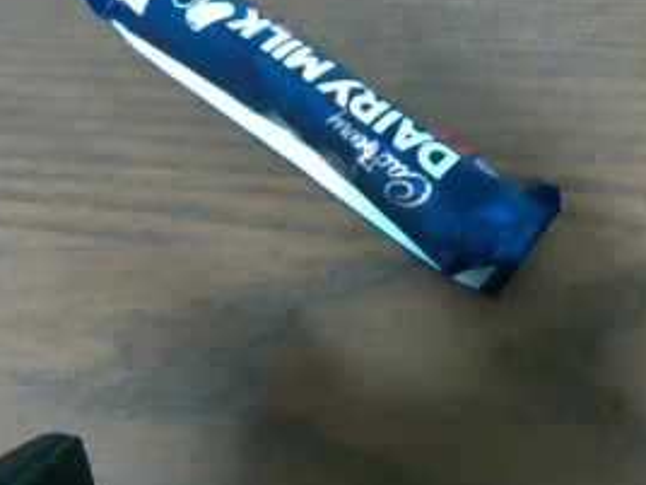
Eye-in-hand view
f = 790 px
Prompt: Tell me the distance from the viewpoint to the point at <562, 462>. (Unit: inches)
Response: About 7.2 inches.

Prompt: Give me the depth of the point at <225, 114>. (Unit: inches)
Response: About 9.1 inches.

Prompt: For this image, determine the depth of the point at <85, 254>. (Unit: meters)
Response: About 0.222 meters.

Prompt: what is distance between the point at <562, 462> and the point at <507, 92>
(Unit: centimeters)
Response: About 10.4 centimeters.

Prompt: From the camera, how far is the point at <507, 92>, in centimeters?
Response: About 22.2 centimeters.

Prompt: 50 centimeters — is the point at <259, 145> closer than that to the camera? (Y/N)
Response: Y.

